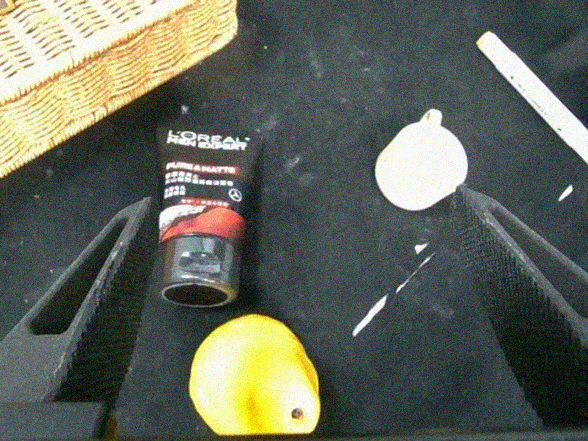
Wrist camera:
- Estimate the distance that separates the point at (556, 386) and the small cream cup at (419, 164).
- It comes to 0.214 metres.
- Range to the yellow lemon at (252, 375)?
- I'd say 0.186 metres.
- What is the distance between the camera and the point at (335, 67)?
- It's 0.329 metres away.
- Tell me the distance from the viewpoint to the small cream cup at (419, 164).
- Approximately 0.279 metres.
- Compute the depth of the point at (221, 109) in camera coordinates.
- Depth: 0.295 metres.
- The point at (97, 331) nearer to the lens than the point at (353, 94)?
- Yes.
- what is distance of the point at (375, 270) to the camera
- I'd estimate 0.286 metres.
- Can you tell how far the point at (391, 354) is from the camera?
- Maybe 0.271 metres.
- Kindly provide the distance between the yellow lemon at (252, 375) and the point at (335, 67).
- Around 0.251 metres.
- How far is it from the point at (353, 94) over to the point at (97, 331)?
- My estimate is 0.292 metres.
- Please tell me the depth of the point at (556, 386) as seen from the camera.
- Looks like 0.080 metres.
